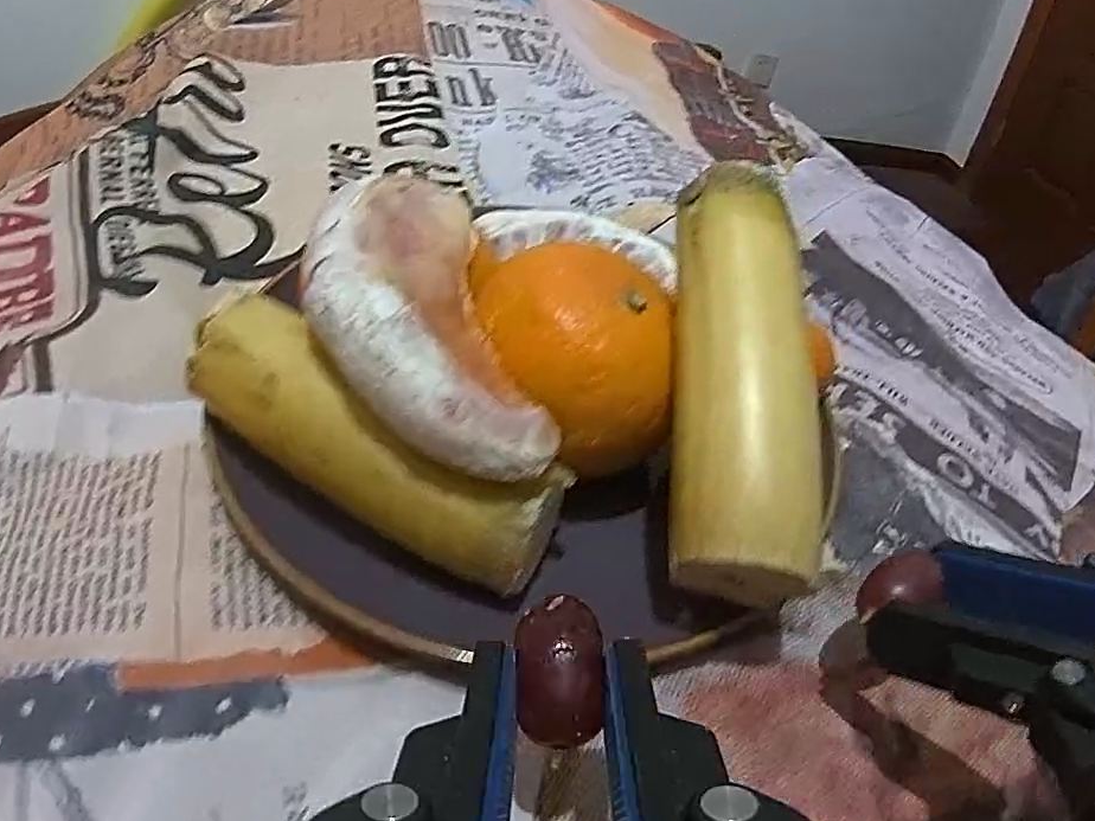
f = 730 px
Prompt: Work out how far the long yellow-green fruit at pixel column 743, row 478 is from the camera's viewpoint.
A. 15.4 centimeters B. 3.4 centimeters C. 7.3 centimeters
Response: A.

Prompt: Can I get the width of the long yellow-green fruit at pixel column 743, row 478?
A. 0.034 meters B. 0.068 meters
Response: A.

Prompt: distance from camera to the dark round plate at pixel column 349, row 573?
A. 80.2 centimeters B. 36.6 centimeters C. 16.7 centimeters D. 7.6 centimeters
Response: C.

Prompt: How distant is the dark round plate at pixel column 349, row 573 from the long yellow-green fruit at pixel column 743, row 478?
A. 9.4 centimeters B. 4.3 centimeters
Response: A.

